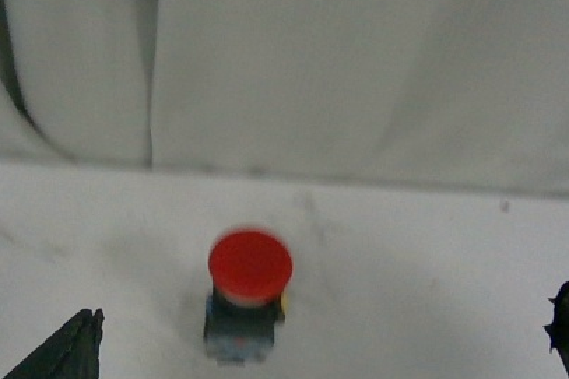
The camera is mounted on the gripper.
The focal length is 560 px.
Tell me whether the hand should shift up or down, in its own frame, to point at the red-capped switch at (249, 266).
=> down
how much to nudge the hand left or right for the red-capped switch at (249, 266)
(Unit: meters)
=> 0.014 m to the left
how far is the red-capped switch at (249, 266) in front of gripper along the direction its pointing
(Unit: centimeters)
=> 12.3 cm
